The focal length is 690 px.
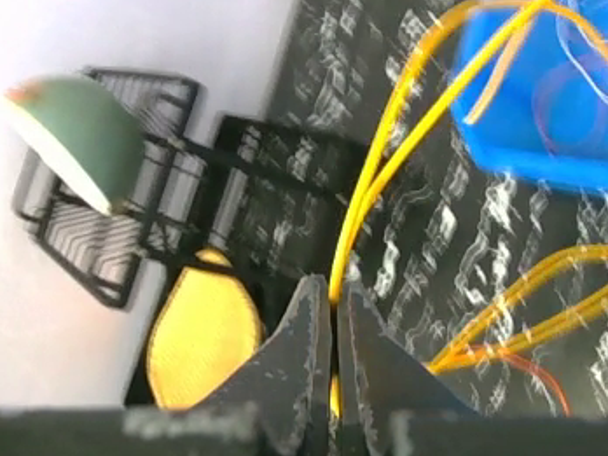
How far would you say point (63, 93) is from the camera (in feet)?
2.079

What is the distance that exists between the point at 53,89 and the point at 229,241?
332 mm

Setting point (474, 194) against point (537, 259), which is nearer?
point (537, 259)

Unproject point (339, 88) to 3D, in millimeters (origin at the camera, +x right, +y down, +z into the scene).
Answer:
(43, -165, 801)

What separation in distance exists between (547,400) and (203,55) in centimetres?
60.9

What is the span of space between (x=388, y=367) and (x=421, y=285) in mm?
571

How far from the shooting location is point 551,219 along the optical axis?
1.852ft

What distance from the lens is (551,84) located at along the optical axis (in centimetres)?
57.8

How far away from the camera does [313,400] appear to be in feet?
0.273

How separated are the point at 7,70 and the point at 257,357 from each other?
0.763 m

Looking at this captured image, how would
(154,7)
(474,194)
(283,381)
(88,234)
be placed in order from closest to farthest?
(283,381) → (474,194) → (88,234) → (154,7)

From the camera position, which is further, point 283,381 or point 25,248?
point 25,248

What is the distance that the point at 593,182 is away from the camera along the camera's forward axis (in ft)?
1.614

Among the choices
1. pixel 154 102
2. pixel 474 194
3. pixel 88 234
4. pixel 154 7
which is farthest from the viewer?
pixel 154 7

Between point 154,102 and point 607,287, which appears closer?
point 607,287

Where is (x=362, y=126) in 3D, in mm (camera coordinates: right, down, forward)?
(66, -114, 759)

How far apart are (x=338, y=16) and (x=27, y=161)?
0.404m

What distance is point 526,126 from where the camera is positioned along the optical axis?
57.6 centimetres

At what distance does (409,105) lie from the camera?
0.713m

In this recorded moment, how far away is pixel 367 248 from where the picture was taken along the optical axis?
0.716m

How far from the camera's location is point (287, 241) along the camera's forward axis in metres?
0.814

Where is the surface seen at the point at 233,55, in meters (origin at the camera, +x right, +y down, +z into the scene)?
(-0.095, -0.235, 0.925)

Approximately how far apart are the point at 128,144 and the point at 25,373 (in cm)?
36.3
